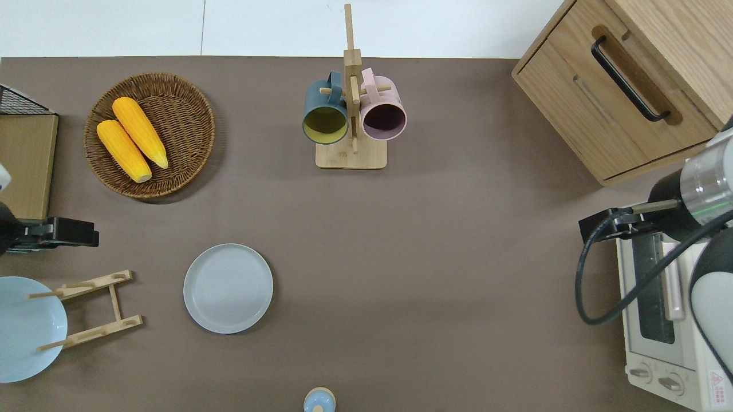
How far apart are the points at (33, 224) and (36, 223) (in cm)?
0.4
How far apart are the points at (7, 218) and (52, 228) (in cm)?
3.9
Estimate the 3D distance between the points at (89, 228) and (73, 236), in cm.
2.8
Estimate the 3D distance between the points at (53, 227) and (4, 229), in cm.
4.0
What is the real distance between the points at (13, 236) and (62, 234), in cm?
4.1
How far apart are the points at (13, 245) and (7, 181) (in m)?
0.115
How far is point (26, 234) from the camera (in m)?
0.435
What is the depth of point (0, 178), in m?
0.362
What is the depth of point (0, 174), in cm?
36.2
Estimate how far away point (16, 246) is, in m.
0.444
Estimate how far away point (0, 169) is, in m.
0.364
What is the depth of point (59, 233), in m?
0.443
